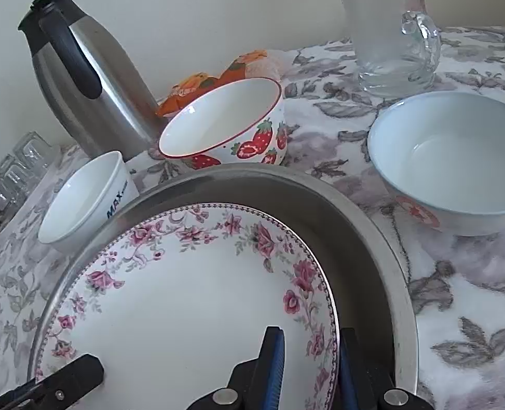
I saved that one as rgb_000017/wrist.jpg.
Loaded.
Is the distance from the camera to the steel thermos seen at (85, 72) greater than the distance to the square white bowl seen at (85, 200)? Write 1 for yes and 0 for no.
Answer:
0
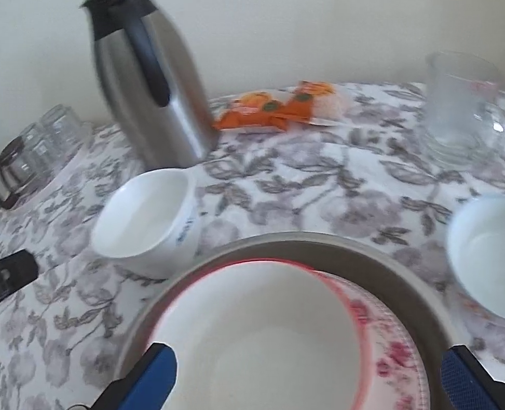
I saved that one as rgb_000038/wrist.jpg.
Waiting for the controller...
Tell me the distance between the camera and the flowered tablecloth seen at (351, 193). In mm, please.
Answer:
Maybe 317 mm.
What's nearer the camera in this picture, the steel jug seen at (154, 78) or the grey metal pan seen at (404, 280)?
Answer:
That's the grey metal pan.
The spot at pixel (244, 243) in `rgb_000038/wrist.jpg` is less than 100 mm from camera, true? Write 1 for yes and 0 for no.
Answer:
0
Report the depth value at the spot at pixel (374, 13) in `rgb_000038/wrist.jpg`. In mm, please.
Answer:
Roughly 423 mm from the viewpoint.
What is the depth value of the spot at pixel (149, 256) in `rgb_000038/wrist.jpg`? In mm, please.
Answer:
Roughly 264 mm.
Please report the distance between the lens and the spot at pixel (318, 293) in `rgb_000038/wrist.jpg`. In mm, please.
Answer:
Approximately 158 mm.
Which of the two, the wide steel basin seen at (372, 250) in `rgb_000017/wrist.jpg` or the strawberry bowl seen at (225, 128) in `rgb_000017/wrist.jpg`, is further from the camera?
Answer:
Farther: the strawberry bowl
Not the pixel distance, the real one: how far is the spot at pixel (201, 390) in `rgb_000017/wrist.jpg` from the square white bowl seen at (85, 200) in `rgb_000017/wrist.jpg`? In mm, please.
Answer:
Just about 278 mm.
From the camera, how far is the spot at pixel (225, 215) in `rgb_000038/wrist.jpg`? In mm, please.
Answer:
It's 347 mm away.
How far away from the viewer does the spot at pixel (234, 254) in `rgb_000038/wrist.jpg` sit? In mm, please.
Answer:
It's about 234 mm away.
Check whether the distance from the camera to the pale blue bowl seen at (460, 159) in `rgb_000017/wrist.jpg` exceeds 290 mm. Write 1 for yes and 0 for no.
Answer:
0
